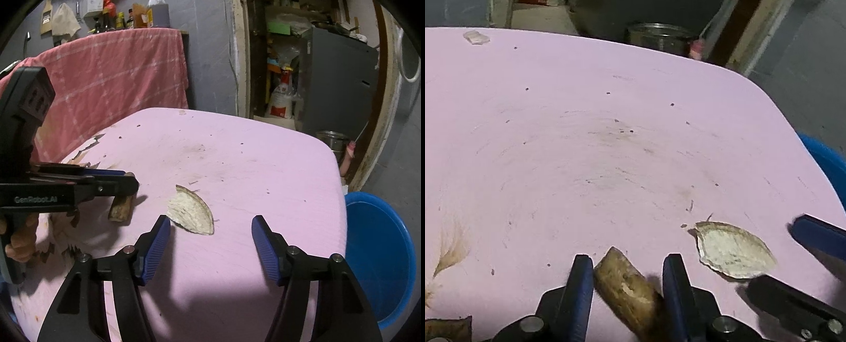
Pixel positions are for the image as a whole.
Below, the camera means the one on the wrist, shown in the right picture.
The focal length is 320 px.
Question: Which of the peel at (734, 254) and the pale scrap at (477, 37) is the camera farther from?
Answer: The pale scrap.

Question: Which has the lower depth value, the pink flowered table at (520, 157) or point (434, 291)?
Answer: Point (434, 291).

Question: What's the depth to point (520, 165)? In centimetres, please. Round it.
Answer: Approx. 15 cm.

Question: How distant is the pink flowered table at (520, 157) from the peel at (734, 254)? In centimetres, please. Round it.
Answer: Approx. 12 cm.

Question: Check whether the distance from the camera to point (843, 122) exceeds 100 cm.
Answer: Nope.

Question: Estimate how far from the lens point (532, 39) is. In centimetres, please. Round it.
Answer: Approx. 24 cm.

